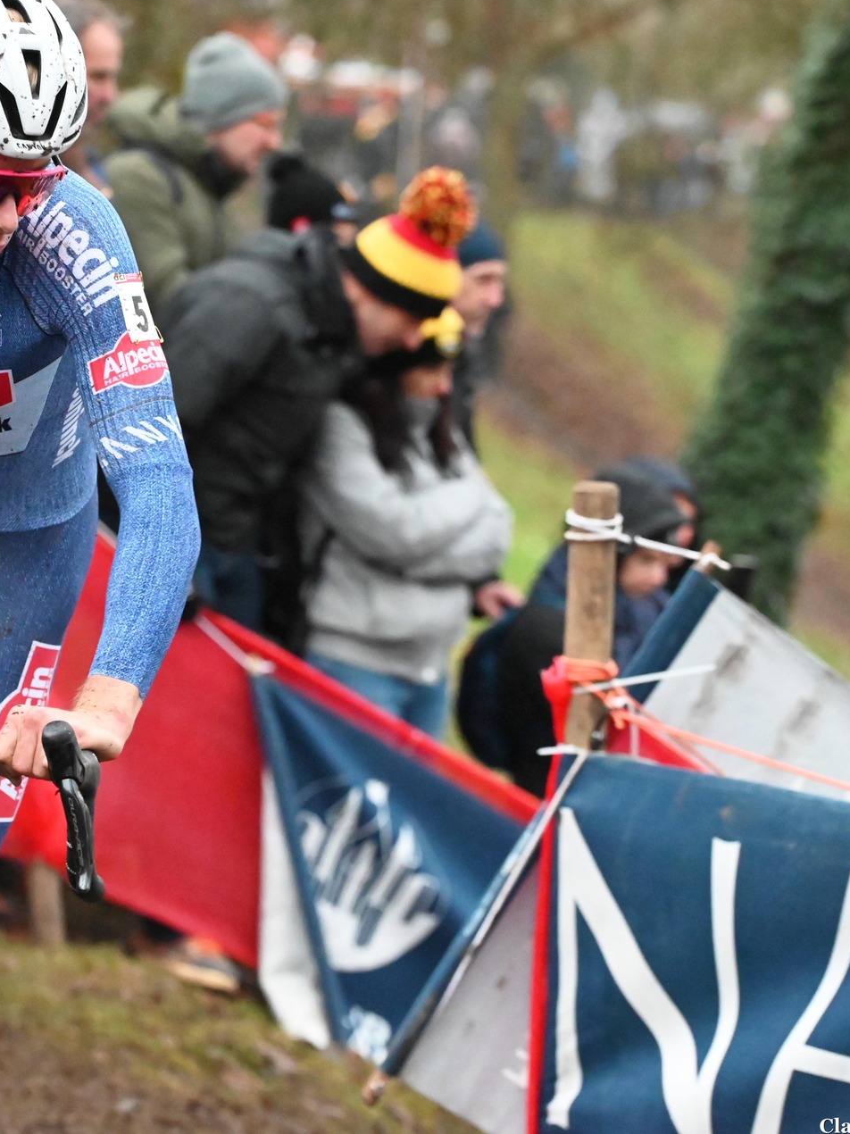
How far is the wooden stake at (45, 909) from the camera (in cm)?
1328.1
